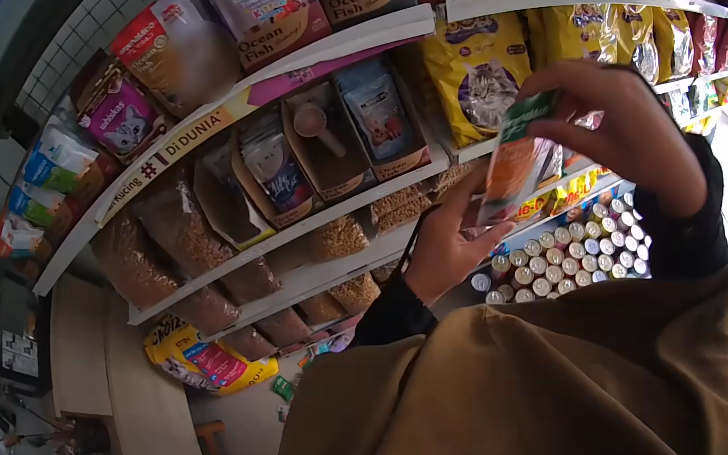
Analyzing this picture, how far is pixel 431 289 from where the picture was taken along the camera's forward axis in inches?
11.70

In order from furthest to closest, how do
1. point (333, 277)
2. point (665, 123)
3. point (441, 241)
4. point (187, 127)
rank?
1. point (333, 277)
2. point (187, 127)
3. point (441, 241)
4. point (665, 123)

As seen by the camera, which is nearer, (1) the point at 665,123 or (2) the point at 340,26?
(1) the point at 665,123

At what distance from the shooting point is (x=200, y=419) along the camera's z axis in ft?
3.72

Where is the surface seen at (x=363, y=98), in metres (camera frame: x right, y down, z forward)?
(-0.007, -0.219, 0.509)

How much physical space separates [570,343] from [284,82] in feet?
1.31

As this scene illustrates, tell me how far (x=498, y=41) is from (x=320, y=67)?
13.57 inches

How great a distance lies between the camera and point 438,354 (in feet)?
0.90

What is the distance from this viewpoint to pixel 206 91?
0.29 metres

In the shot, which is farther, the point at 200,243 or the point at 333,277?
the point at 333,277

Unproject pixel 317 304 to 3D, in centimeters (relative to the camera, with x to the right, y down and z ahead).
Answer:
(-15.0, 24.0, 98.1)

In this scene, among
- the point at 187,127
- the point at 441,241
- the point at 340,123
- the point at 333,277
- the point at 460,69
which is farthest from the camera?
the point at 333,277

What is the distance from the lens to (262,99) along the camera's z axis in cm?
32.0

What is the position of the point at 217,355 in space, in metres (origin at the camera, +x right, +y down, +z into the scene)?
(-0.602, 0.487, 1.089)

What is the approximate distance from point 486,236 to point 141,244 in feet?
1.98

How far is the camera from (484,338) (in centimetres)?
29.3

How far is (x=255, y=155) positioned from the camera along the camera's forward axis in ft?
1.71

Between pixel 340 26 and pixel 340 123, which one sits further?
pixel 340 123

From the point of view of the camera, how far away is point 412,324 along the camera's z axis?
1.002 feet

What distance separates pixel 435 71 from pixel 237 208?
0.47m

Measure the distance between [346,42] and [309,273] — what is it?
0.68 m

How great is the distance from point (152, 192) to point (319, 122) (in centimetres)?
32.7

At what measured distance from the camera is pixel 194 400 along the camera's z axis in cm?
112.6
